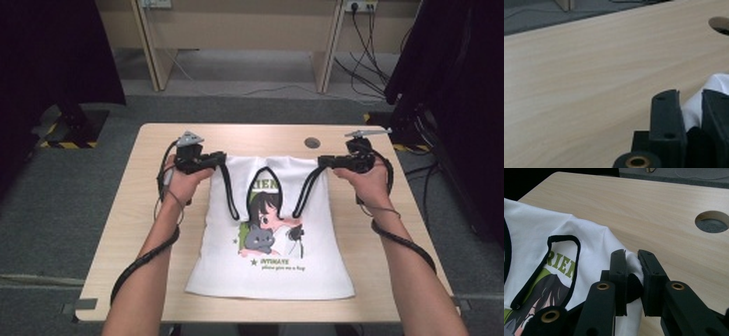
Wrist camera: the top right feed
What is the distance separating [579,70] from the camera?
0.30 m

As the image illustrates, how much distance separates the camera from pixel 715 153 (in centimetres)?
8.1

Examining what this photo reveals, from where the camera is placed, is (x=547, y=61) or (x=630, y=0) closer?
(x=547, y=61)

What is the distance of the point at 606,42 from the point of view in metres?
0.34

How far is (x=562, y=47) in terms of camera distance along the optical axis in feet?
1.08

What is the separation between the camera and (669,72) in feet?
1.01

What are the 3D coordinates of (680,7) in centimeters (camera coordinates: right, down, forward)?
(9.1, -10.9, 42.1)

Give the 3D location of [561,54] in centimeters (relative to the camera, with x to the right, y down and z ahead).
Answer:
(-5.5, -3.0, 31.9)

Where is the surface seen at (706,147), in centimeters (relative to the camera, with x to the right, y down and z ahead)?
(2.7, 1.9, 8.6)

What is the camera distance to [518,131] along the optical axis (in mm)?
243

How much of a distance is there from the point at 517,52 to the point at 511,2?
1618 mm

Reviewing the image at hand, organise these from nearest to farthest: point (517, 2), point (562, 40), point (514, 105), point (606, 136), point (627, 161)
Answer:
1. point (627, 161)
2. point (606, 136)
3. point (514, 105)
4. point (562, 40)
5. point (517, 2)

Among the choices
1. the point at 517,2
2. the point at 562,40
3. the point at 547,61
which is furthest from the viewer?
the point at 517,2

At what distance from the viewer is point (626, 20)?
38.2 cm

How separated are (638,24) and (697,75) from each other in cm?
11.0

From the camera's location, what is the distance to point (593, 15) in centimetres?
172.5

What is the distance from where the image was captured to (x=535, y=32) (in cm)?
34.7

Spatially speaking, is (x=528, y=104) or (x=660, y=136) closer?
(x=660, y=136)

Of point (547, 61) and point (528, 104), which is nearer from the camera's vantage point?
point (528, 104)

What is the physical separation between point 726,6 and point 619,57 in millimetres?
219

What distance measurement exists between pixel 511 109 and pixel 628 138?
0.10 m

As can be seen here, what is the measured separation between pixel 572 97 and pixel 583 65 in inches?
1.83

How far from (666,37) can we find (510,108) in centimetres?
19.1
